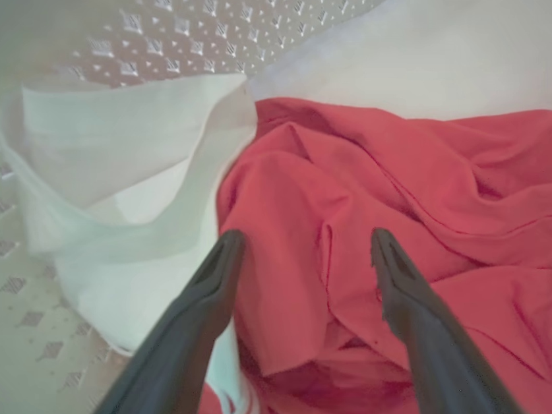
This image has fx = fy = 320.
Input: In this picture, how far from the camera is the red garment @ <425, 189> in centimeters? Digits only.
Output: 13.8
Input: In this picture, how far from the camera is the point at <458, 243> in centimeters? Digits only.
Output: 14.0
Input: In this picture, how far from the camera is the point at <454, 185> in centimeters? Digits only.
Output: 13.6
Input: In this picture, how far from the camera is the point at <496, 316> in centimeters? Digits only.
Output: 13.7
Input: In this picture, how far from the camera is the point at <523, 316> in centimeters? Digits only.
Output: 13.7
